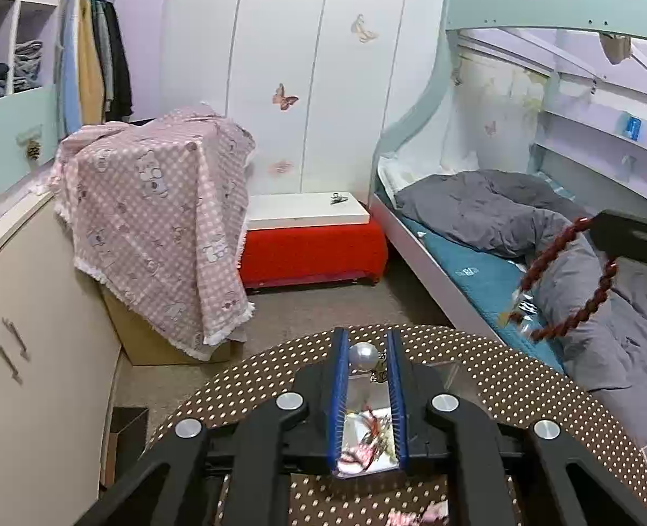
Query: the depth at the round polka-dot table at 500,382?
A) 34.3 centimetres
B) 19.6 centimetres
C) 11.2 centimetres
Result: A
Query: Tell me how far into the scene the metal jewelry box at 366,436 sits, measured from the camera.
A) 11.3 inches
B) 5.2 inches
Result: A
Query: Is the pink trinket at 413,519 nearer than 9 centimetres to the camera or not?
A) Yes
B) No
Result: B
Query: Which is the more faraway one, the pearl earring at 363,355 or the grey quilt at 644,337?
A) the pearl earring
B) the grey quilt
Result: B
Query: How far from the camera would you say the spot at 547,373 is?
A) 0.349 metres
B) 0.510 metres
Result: A
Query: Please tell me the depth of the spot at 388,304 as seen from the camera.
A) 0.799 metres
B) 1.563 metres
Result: B
